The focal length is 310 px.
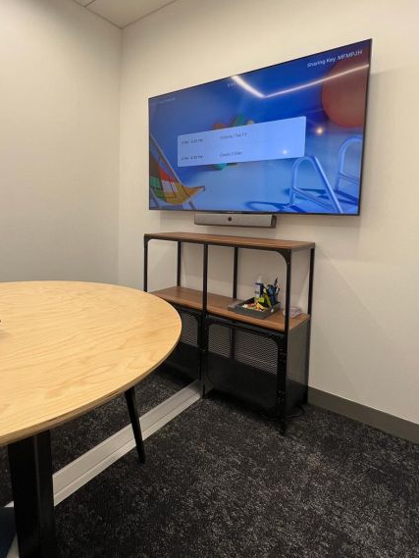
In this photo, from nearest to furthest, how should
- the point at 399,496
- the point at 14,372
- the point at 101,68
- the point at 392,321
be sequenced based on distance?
1. the point at 14,372
2. the point at 399,496
3. the point at 392,321
4. the point at 101,68

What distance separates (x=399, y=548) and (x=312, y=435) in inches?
23.4

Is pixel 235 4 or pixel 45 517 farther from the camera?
pixel 235 4

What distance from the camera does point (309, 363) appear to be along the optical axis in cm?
216

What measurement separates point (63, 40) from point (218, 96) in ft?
4.70

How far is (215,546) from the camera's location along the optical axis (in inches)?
50.1

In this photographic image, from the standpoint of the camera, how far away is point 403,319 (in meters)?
1.82

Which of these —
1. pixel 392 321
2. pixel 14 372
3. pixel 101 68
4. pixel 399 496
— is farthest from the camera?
pixel 101 68

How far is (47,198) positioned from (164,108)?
3.96ft

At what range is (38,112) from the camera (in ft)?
7.10

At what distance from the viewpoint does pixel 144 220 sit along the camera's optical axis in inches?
111

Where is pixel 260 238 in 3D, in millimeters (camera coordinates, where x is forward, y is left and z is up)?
(2121, -340, 295)

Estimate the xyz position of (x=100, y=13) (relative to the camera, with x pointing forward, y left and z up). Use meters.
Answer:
(2.38, 0.97, 2.37)

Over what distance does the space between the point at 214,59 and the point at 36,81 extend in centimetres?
138

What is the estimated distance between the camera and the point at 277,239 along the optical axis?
6.87 ft

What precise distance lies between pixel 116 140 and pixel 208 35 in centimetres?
124

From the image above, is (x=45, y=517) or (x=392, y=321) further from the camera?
(x=392, y=321)

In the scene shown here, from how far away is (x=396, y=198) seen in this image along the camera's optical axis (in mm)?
1718

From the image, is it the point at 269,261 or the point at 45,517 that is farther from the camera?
the point at 269,261

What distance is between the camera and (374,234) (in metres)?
1.81

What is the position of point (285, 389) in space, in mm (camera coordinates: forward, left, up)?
(1838, -407, -592)

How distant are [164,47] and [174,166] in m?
1.08

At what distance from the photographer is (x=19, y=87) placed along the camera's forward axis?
2.02 metres
